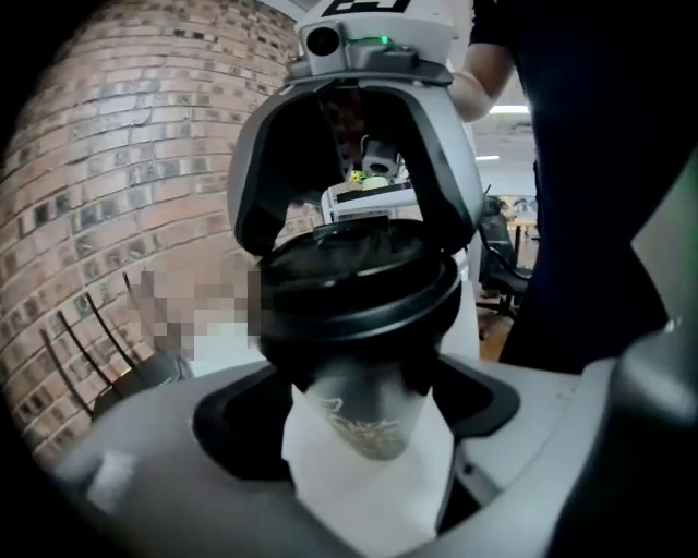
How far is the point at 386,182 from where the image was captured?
2.135ft

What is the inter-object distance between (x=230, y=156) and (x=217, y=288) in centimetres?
40.8

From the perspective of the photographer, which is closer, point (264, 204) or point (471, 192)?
point (471, 192)

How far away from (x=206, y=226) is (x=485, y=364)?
57.7 centimetres

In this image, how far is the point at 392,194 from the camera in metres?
0.556

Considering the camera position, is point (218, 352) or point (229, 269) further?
point (229, 269)

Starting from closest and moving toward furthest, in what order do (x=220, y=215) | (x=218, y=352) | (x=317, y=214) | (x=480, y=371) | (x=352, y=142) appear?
(x=480, y=371) < (x=352, y=142) < (x=218, y=352) < (x=220, y=215) < (x=317, y=214)

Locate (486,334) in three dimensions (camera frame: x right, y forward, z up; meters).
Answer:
(1.040, 1.035, -0.460)

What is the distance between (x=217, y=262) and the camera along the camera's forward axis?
0.389 m

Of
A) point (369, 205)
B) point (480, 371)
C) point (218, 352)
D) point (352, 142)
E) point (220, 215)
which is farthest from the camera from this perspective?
point (369, 205)

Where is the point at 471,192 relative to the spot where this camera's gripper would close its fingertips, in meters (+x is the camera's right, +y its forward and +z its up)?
(0.039, -0.057, 0.087)

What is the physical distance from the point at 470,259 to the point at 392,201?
33.4 cm

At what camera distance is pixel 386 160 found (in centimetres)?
12.6

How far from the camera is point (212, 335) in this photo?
336 millimetres

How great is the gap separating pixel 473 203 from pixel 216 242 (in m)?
0.553

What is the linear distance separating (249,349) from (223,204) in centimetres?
41.0

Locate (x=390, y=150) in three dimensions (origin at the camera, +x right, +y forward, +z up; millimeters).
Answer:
(33, 123, 110)

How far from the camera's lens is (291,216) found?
1.961 feet

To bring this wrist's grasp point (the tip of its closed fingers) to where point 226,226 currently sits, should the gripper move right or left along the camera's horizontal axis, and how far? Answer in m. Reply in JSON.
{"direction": "left", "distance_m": 0.384}

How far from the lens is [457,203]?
5.5cm

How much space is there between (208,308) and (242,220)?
1.574 ft

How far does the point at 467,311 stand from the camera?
0.957ft

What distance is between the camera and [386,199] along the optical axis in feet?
1.832

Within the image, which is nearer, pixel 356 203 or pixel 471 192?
pixel 471 192

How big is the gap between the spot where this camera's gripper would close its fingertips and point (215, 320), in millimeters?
502

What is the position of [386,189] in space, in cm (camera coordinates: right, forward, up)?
(12.7, 59.0, 33.8)

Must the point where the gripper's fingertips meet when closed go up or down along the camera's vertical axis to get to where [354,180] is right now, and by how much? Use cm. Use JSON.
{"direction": "up", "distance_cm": 45.4}
